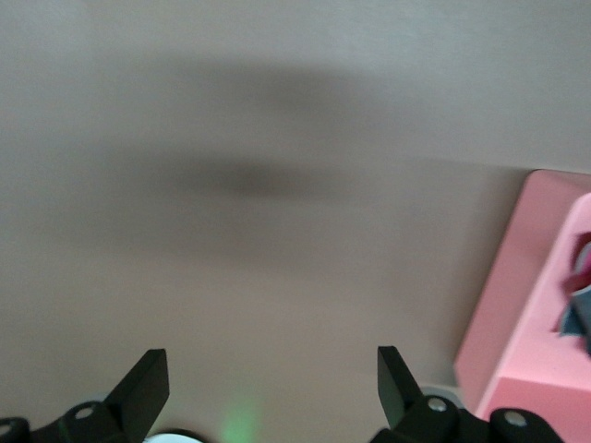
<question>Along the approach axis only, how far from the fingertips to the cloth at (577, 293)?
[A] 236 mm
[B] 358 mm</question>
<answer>[A]</answer>
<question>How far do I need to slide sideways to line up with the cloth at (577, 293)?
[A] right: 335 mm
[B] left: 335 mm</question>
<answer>[A]</answer>
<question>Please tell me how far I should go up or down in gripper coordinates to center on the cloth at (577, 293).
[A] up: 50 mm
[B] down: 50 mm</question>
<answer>[B]</answer>
